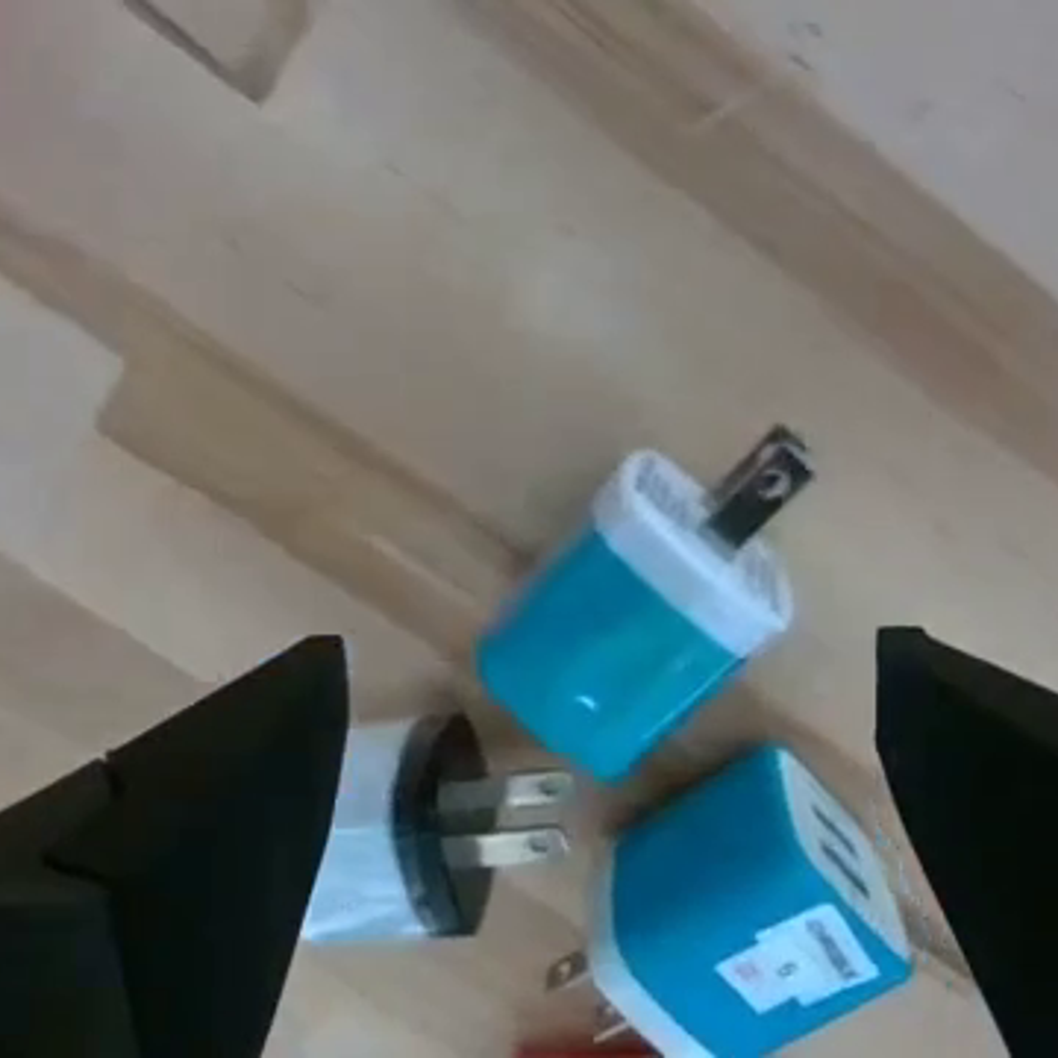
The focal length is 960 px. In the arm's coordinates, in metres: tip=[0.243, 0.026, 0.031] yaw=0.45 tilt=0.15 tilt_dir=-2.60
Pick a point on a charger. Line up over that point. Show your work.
Charger: pixel (418, 847)
Going straight down, the gripper lands at: (641, 633)
Offset right in the picture ≈ -0.030 m
Offset up in the picture ≈ -0.038 m
Picture right, in the arm's axes = (cos(yaw), sin(yaw)) = (cos(0.45), sin(0.45)) = (0.900, 0.435)
Picture up, in the arm's axes = (-sin(yaw), cos(yaw)) = (-0.435, 0.900)
Move = offset right · picture right + offset up · picture up = -0.030 · (0.900, 0.435) + (-0.038) · (-0.435, 0.900) = (-0.010, -0.047) m
Goal = tip + move = (0.243, 0.026) + (-0.010, -0.047) = (0.233, -0.021) m
Distance to move = √((-0.010)² + (-0.047)²) = 0.048 m
Lined up already (within 0.02 m)? 0.048 ≥ 0.02, so no
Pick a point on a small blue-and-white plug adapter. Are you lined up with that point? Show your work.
Small blue-and-white plug adapter: pixel (745, 930)
Going straight down, the gripper lands at: (641, 633)
Offset right in the picture ≈ 0.017 m
Offset up in the picture ≈ -0.044 m
Picture right, in the arm's axes = (cos(yaw), sin(yaw)) = (cos(0.45), sin(0.45)) = (0.900, 0.435)
Picture up, in the arm's axes = (-sin(yaw), cos(yaw)) = (-0.435, 0.900)
Move = offset right · picture right + offset up · picture up = 0.017 · (0.900, 0.435) + (-0.044) · (-0.435, 0.900) = (0.034, -0.032) m
Goal = tip + move = (0.243, 0.026) + (0.034, -0.032) = (0.277, -0.006) m
Distance to move = √(0.034² + (-0.032)²) = 0.047 m
Lined up (within 0.02 m)? 0.047 ≥ 0.02, so no
